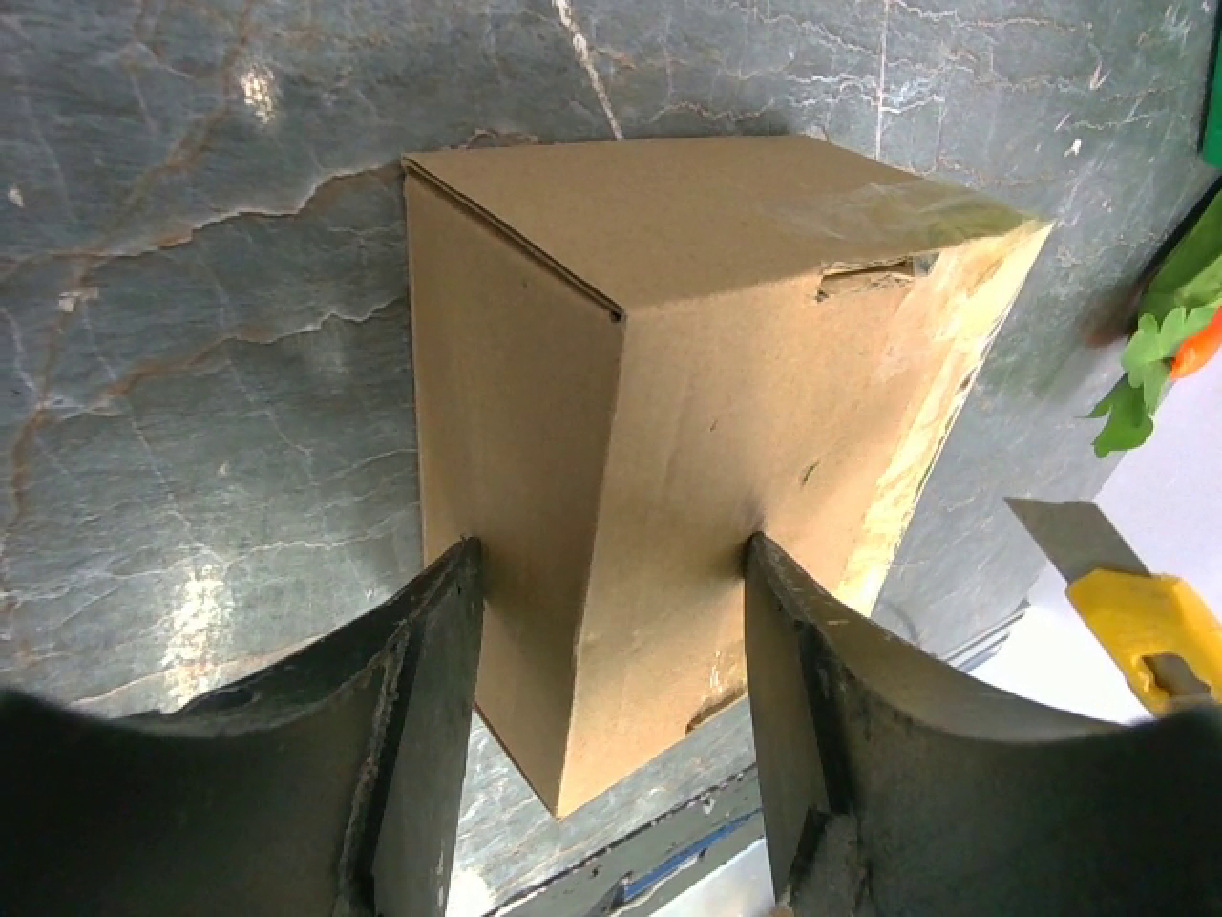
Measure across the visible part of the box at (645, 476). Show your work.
Real span ≈ 11.3 cm
Edges: (420, 487), (932, 462)
Apparent span = √((932 − 420)² + (487 − 462)²) = 513 px
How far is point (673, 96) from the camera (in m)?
0.147
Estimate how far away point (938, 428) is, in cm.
16.3
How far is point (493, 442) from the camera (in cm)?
12.0
